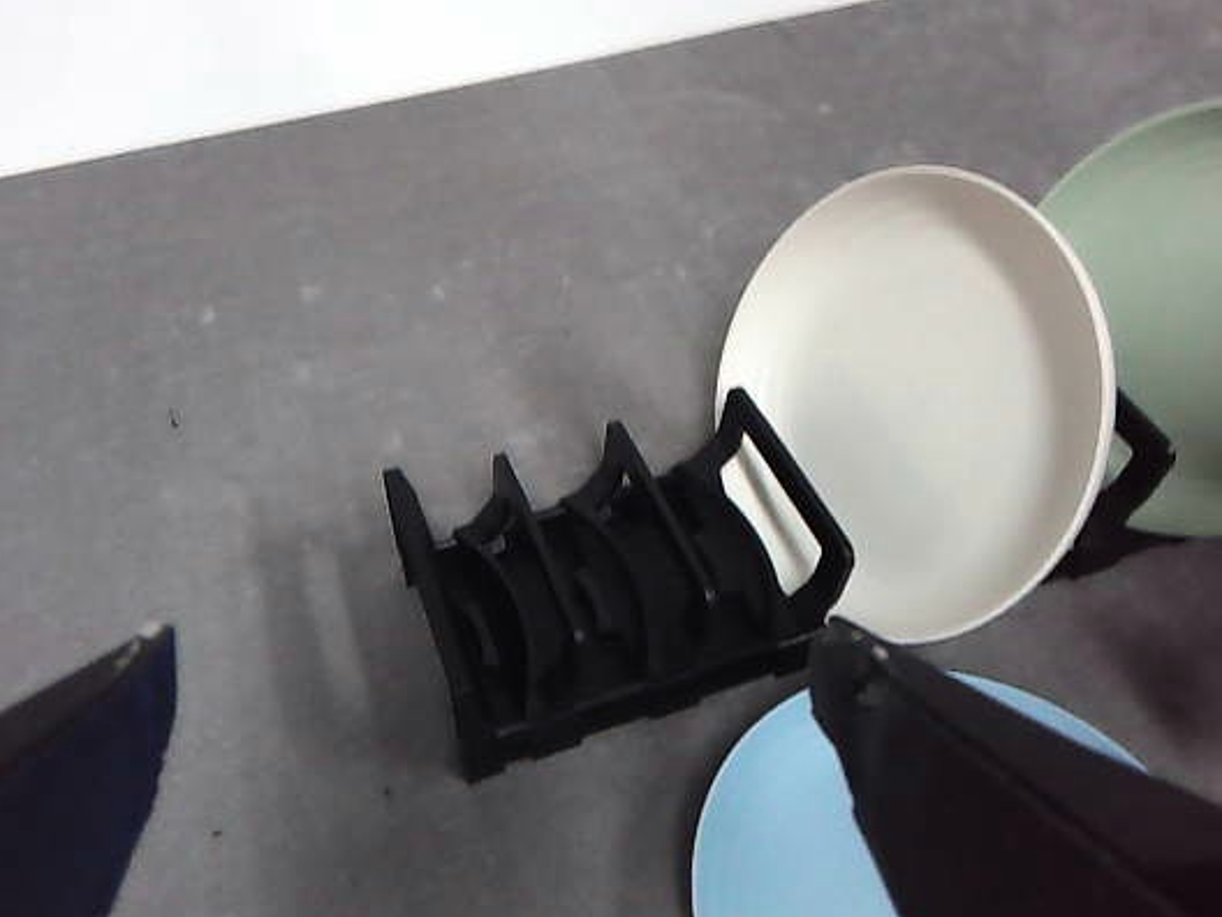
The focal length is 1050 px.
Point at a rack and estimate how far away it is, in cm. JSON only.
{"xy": [607, 591], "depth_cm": 49.7}
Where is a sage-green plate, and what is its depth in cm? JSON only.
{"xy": [1165, 281], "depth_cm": 51.3}
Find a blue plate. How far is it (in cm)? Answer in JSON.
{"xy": [806, 869], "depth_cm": 42.5}
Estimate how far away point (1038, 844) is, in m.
0.088
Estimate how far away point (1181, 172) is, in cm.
50.3
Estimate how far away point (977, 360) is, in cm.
43.9
